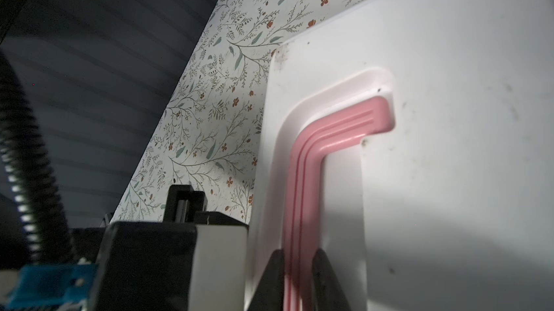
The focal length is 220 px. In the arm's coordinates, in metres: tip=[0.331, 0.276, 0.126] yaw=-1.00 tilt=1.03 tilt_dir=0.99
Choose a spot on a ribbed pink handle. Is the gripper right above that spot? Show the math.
Ribbed pink handle: pixel (308, 156)
Where the gripper would land: (295, 262)
Gap right in the image ≈ 0.009 m
Gap up in the image ≈ 0.043 m
Image right, in the arm's axes = (cos(yaw), sin(yaw)) = (cos(-1.00), sin(-1.00)) = (0.540, -0.841)
Image up, in the arm's axes = (-sin(yaw), cos(yaw)) = (0.841, 0.540)
Move = gap right × image right + gap up × image up = 0.009 × (0.540, -0.841) + 0.043 × (0.841, 0.540) = (0.041, 0.016) m
Target = tip + move = (0.331, 0.276) + (0.041, 0.016) = (0.372, 0.292) m
Distance to move = √(0.041² + 0.016²) = 0.044 m
Lined up (within 0.02 m)? 0.044 ≥ 0.02, so no
